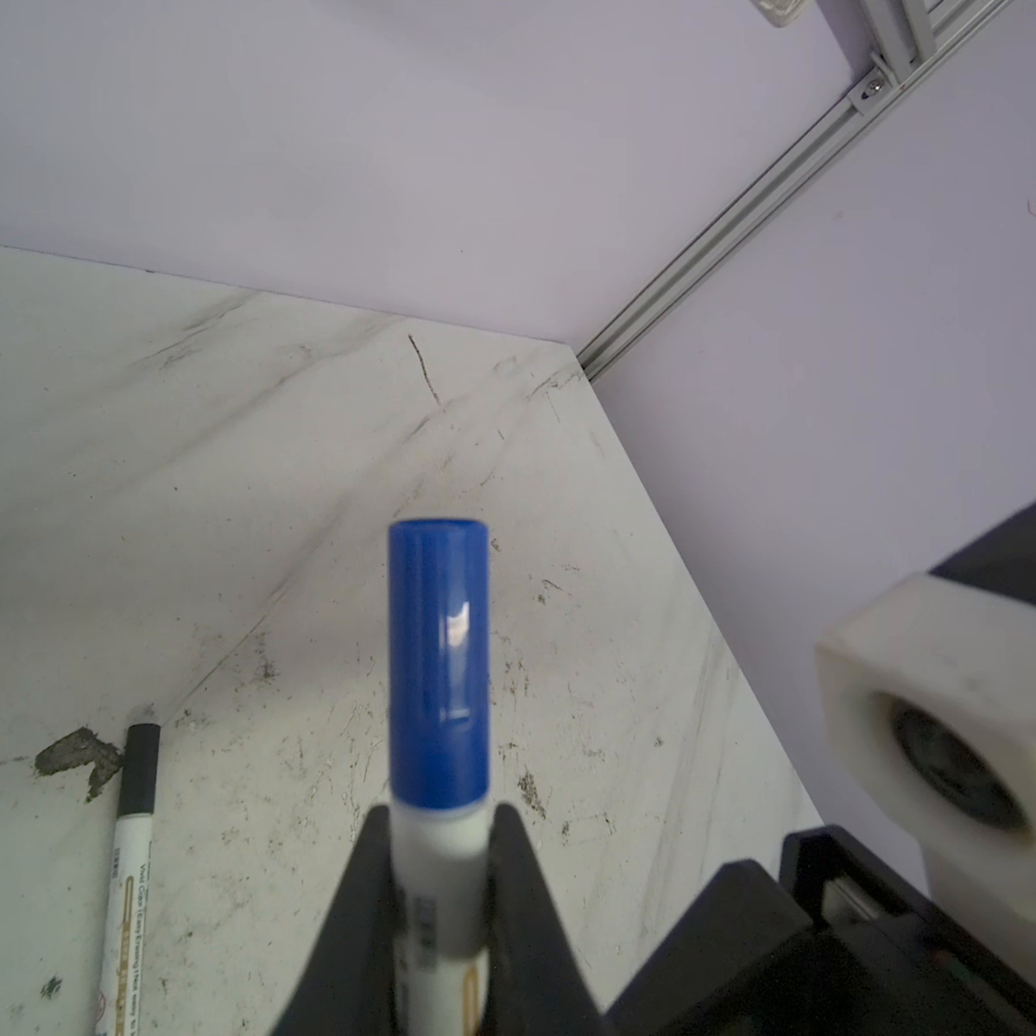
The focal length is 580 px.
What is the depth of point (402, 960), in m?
0.068
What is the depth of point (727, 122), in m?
0.507
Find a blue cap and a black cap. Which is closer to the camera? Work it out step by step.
Blue cap: at (435, 548), depth ≈ 7.1 cm
Black cap: at (135, 800), depth ≈ 24.1 cm
Comparison: 7.1 < 24.1
Closer: blue cap
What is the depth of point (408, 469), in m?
0.446
